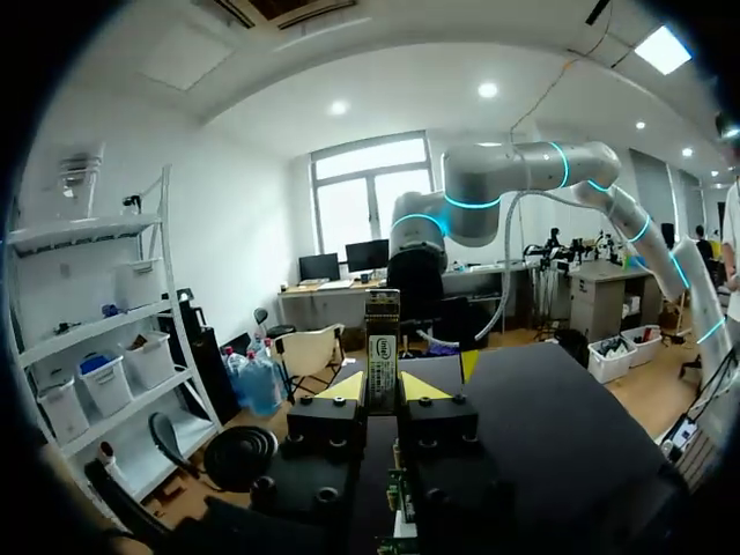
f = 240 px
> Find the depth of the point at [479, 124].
Roughly 2.480 m.
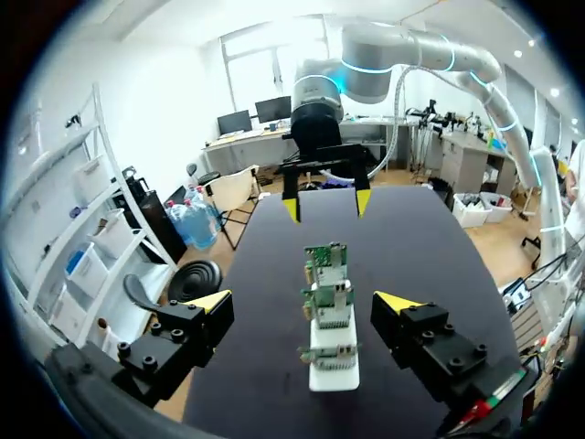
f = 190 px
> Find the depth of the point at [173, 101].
Roughly 1.724 m.
